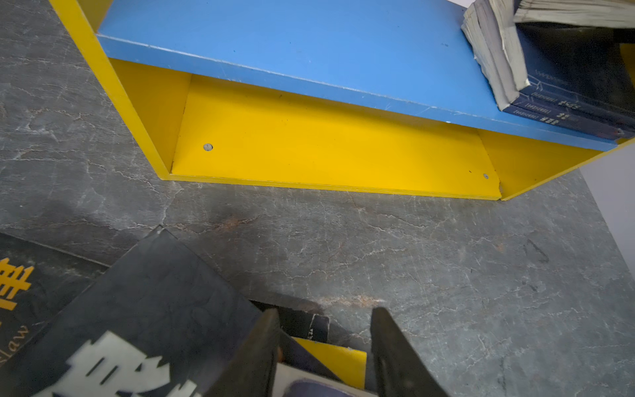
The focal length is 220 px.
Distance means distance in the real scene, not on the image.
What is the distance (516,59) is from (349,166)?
7.41 inches

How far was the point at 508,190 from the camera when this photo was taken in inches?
14.67

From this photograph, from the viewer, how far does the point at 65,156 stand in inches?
8.65

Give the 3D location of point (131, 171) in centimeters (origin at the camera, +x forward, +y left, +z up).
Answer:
(23.2, 19.9, 2.3)

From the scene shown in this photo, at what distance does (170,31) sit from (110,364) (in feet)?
0.577

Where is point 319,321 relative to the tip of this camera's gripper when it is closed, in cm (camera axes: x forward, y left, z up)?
(11.5, 0.1, -6.0)

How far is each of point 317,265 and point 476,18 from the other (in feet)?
1.009

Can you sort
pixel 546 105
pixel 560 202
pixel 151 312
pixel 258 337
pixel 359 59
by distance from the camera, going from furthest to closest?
1. pixel 560 202
2. pixel 546 105
3. pixel 359 59
4. pixel 151 312
5. pixel 258 337

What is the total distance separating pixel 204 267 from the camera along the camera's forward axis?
0.477 ft

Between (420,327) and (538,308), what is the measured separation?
0.661 feet

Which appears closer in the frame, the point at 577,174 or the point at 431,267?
the point at 431,267

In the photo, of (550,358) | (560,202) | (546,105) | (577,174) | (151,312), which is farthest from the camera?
(577,174)

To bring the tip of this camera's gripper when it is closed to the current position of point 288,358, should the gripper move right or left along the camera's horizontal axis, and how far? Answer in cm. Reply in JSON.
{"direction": "left", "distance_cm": 2.3}

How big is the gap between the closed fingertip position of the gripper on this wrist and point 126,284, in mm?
114

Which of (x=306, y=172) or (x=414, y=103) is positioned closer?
(x=414, y=103)

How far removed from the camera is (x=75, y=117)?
23.8 centimetres

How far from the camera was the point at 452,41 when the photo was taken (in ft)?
0.799

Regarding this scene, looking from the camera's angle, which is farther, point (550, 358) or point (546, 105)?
point (550, 358)

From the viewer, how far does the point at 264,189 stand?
0.873 feet

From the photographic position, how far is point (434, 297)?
271 mm

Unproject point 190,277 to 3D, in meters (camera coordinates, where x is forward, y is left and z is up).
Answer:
(0.141, 0.083, -0.049)

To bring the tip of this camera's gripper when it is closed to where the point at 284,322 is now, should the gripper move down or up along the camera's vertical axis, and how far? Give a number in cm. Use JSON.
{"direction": "down", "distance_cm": 5.7}

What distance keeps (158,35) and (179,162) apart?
0.134 meters

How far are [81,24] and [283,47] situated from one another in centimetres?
10.5

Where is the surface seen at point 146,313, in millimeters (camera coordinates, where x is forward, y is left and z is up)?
(128, 101, -64)

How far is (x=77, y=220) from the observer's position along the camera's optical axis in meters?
0.201

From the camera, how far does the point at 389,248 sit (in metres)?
0.282
